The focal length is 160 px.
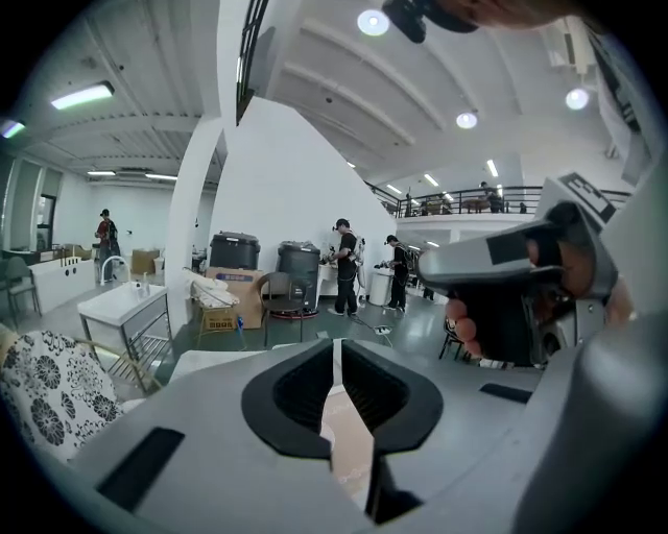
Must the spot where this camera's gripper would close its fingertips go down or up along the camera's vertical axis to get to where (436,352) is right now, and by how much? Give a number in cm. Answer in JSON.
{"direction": "down", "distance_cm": 106.4}

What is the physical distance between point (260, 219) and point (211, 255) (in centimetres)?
98.0

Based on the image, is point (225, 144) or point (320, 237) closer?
point (225, 144)

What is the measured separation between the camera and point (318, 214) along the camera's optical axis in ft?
8.90

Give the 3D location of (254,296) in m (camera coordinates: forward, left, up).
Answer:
(1.555, 0.886, -0.342)

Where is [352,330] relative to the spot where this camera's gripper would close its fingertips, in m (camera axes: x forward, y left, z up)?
(1.922, -0.196, -0.830)

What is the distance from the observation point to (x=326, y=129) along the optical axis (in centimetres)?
507.4

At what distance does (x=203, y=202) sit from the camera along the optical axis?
338.4cm

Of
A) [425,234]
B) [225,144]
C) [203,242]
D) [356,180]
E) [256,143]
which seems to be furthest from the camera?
[425,234]

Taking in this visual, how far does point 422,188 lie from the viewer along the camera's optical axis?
7.36m

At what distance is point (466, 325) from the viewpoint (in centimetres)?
10.3

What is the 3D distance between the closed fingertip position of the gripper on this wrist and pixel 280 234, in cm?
253.9

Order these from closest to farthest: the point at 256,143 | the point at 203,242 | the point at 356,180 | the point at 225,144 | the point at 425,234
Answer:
1. the point at 225,144
2. the point at 256,143
3. the point at 356,180
4. the point at 203,242
5. the point at 425,234

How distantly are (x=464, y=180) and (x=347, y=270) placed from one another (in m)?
7.45

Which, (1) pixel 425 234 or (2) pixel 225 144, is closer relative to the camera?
(2) pixel 225 144

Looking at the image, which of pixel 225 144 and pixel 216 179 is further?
pixel 216 179

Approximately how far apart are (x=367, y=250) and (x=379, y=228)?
24.27 inches

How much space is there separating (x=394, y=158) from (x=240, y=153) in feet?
21.48

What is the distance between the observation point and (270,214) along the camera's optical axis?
229.2 cm

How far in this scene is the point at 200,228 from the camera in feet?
11.32

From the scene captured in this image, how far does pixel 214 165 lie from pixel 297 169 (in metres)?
2.03

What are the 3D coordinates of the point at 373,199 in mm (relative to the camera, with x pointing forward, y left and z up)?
(3351, -807, 1467)

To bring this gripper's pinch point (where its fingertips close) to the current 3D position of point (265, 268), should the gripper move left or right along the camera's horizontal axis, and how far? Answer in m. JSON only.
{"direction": "left", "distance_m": 1.134}

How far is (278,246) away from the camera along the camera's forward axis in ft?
7.95

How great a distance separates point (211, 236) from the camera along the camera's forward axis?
1882mm

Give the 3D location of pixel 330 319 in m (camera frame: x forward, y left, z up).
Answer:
(2.252, 0.100, -0.811)

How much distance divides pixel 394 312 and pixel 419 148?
6351 millimetres
